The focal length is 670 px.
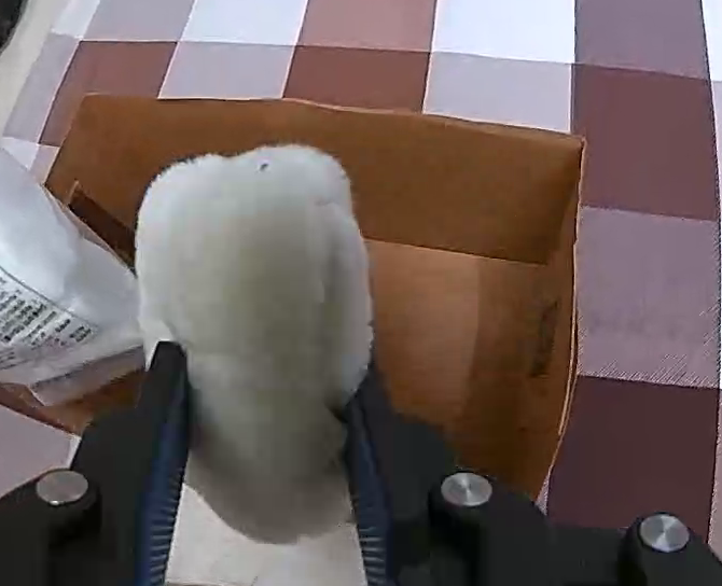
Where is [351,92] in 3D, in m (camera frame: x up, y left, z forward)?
(0.141, 0.005, 0.451)

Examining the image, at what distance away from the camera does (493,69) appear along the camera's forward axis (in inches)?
16.67

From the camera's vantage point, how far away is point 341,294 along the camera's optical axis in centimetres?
11.2

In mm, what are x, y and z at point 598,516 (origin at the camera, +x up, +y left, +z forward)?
(-128, -134, 341)

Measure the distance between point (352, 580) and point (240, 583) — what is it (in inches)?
3.04

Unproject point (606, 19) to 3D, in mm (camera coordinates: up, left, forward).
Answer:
(179, -175, 407)

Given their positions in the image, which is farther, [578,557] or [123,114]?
[123,114]

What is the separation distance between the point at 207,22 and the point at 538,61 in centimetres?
27.9

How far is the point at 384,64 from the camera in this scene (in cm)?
44.9

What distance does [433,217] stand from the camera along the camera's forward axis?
0.36 meters

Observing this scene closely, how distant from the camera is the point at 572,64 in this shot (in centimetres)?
40.8

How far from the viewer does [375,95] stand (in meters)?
0.45

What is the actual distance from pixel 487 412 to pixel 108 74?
423 millimetres

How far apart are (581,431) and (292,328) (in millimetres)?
292

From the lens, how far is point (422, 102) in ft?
1.42

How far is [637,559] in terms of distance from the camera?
0.244 feet

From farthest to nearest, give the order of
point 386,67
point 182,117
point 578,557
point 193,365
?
1. point 386,67
2. point 182,117
3. point 193,365
4. point 578,557

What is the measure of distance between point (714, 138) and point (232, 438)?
370 millimetres

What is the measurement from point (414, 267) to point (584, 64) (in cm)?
17.9

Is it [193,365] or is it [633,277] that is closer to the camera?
[193,365]

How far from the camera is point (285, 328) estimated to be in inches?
4.30

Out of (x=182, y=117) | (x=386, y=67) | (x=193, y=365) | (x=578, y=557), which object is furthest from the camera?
(x=386, y=67)
